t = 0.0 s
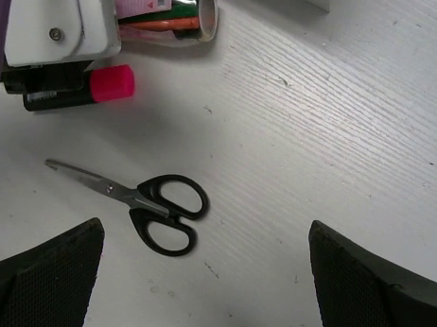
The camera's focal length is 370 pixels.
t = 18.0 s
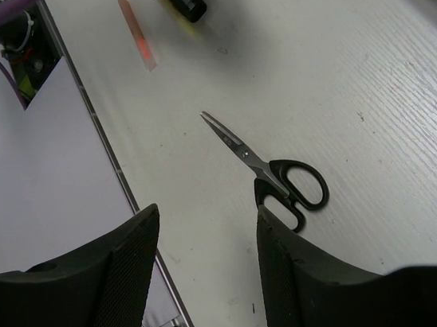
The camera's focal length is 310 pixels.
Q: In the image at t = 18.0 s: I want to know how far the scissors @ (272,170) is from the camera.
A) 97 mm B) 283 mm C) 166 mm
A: B
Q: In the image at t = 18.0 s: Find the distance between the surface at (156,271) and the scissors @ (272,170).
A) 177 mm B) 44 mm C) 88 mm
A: A
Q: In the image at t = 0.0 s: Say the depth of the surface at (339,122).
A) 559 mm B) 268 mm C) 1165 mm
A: B
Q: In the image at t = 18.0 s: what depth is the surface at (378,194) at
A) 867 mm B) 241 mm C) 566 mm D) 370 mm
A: B
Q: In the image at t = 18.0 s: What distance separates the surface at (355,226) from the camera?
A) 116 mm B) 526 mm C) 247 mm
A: C
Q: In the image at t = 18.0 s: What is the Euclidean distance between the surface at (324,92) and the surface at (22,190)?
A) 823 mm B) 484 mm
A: B
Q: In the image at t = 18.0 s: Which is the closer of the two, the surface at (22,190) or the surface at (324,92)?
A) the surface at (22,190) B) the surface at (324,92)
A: B
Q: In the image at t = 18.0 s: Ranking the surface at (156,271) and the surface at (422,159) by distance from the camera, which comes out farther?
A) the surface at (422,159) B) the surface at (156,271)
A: B
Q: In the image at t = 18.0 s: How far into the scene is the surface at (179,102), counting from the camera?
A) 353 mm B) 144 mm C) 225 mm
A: A
